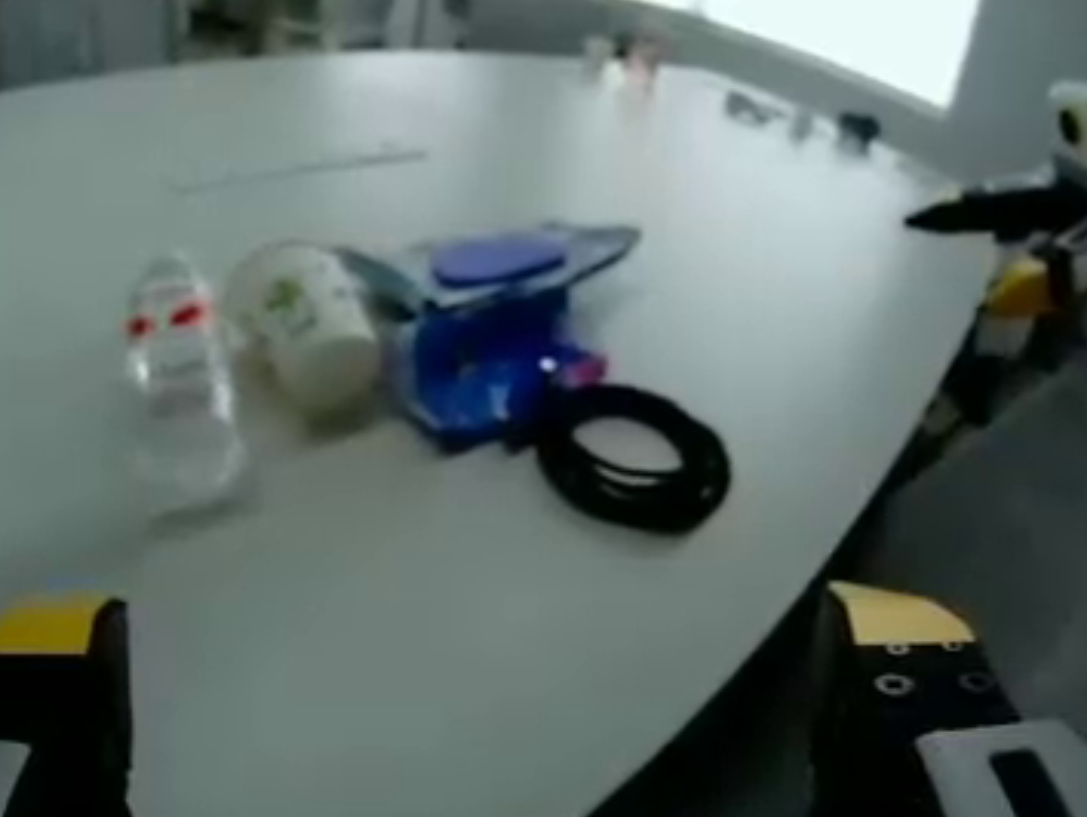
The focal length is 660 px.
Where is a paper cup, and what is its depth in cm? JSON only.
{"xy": [290, 293], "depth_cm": 33.2}
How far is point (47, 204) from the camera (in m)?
0.52
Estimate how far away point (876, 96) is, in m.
1.95
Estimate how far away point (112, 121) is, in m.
0.73
